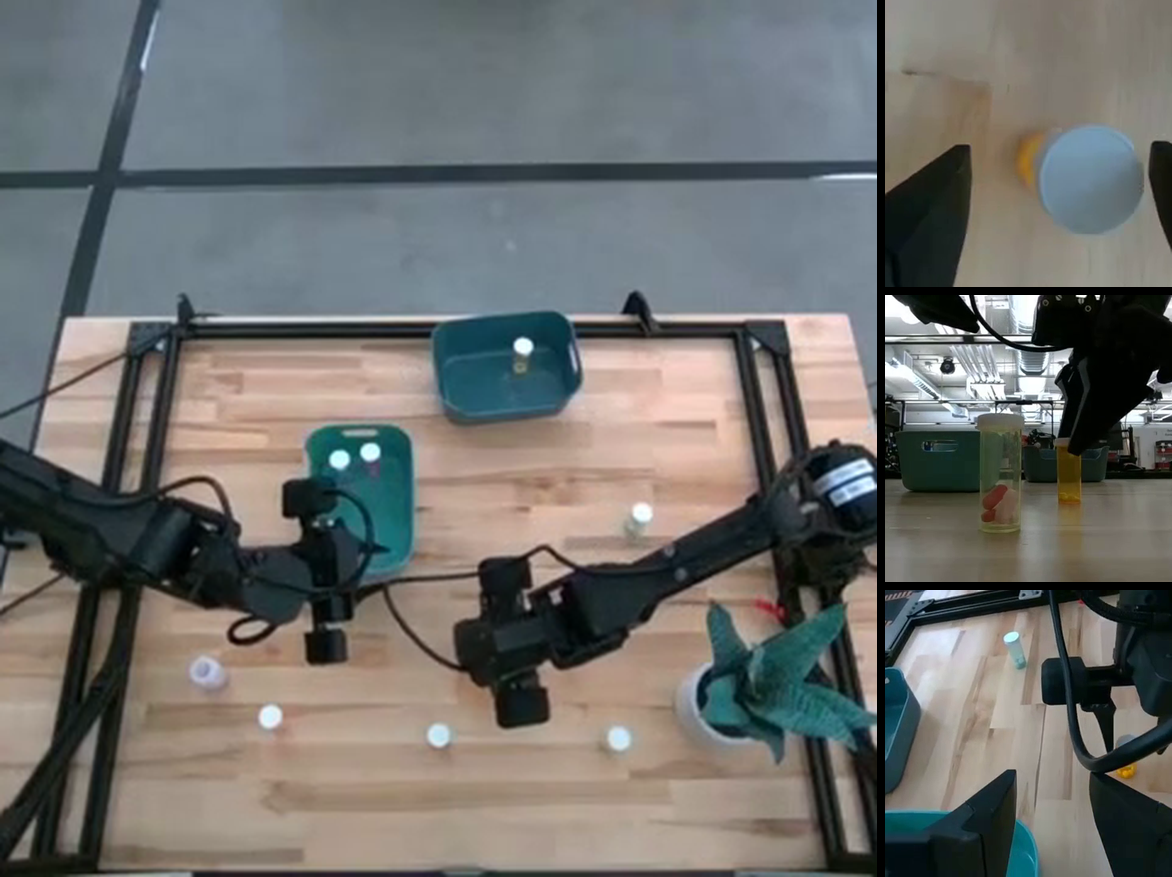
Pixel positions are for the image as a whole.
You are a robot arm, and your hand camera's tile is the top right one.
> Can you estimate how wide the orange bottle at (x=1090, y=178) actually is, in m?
About 0.027 m, judging by the image.
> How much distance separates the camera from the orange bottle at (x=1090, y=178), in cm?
It's about 9.4 cm away.
